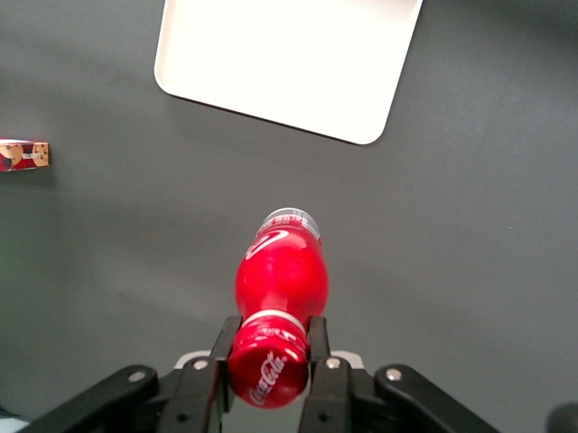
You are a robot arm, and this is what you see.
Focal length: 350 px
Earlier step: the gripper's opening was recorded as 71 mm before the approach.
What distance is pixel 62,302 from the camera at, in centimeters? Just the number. 63.8
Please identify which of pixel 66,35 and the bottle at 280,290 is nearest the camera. bottle at 280,290
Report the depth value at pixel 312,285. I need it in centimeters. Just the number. 16.9
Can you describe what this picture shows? A black gripper is at a red Coca-Cola bottle over a grey surface, with a pale tray beyond it and a small red patterned package at the left edge.
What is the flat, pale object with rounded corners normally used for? It is normally used for holding or carrying things.
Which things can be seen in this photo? Gripper, red bottle, pale tray, small patterned package, grey surface
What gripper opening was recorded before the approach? 71 mm
